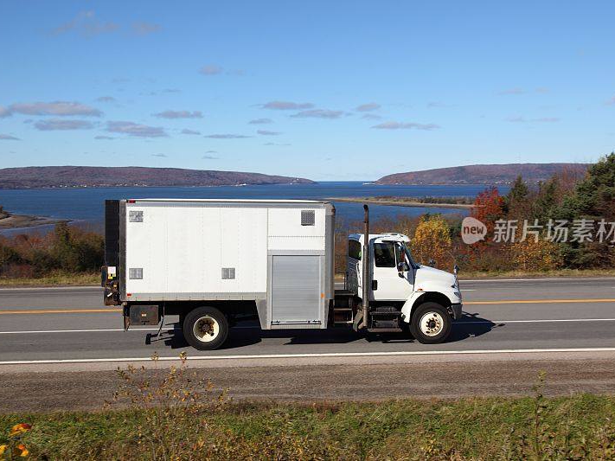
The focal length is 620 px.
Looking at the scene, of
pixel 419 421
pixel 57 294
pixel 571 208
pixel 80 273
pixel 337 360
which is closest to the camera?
pixel 419 421

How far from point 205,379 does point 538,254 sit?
31.1 m

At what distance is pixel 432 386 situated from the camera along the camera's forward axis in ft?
38.1

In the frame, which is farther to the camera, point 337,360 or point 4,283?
point 4,283

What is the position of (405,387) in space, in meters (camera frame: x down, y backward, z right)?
(2.91, -11.53, 1.81)

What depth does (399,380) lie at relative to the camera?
11962 mm

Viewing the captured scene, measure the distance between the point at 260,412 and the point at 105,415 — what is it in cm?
243

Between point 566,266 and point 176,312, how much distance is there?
3774 centimetres

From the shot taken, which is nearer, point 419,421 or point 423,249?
point 419,421

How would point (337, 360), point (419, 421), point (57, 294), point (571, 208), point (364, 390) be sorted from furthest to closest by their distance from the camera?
point (571, 208) > point (57, 294) > point (337, 360) > point (364, 390) > point (419, 421)

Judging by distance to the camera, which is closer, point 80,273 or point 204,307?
point 204,307

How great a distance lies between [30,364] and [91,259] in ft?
95.9

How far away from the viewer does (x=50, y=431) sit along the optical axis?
29.4ft

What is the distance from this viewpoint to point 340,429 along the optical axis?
29.9 feet

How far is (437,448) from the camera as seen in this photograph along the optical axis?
7849 mm

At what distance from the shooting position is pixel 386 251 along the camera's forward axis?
15.1m

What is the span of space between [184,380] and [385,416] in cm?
423

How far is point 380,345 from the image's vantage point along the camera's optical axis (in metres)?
15.2

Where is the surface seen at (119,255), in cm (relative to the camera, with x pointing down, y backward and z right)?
(56, -1393, -420)

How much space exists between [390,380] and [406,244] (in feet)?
14.0

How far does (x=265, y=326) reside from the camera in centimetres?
1431

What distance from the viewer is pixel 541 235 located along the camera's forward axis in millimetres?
43418

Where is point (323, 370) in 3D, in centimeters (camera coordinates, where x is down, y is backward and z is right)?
(287, -1273, 32)
